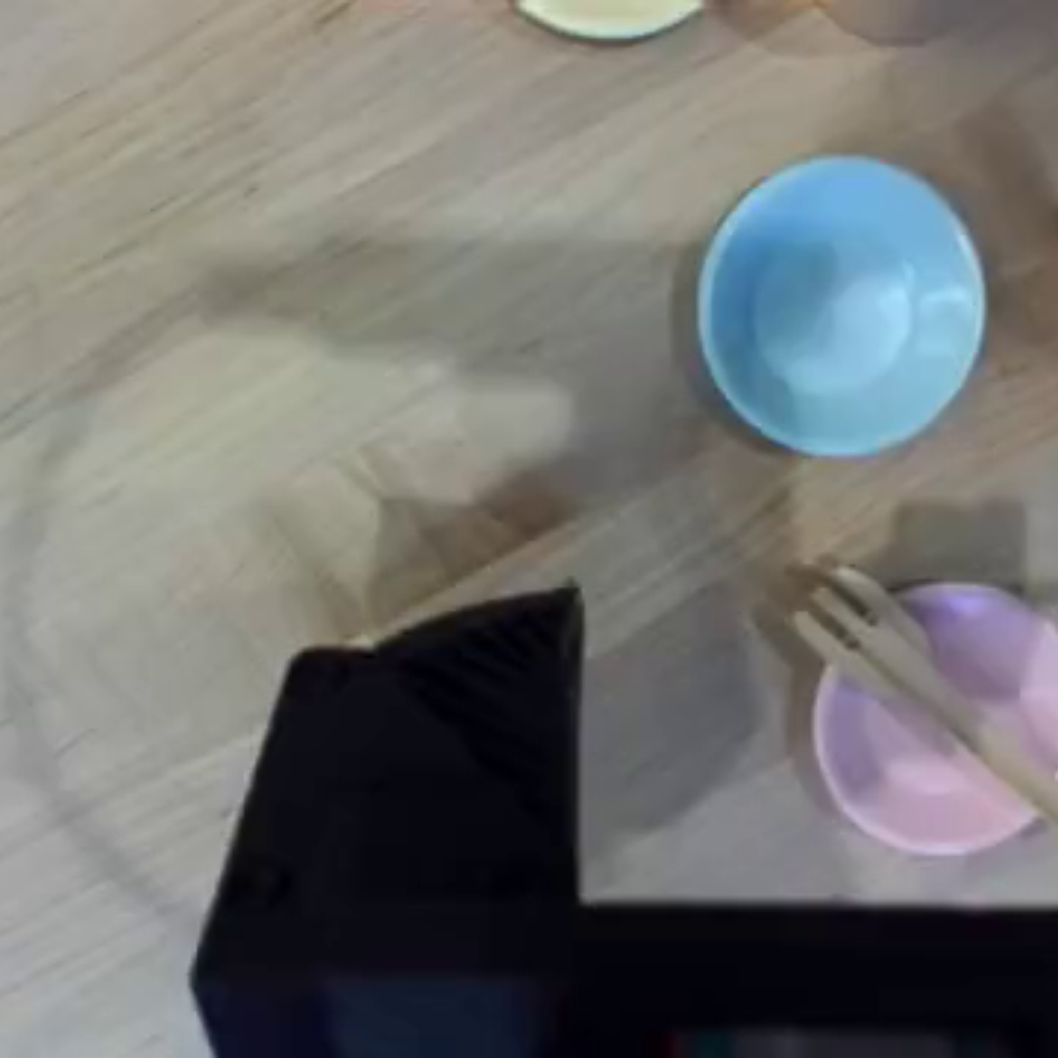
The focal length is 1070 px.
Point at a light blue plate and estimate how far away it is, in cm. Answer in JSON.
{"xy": [839, 304], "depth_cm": 29.7}
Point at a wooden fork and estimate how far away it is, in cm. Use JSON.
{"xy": [944, 706], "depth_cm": 30.3}
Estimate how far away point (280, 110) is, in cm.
28.3
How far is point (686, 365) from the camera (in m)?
0.299
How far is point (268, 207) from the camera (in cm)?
28.5
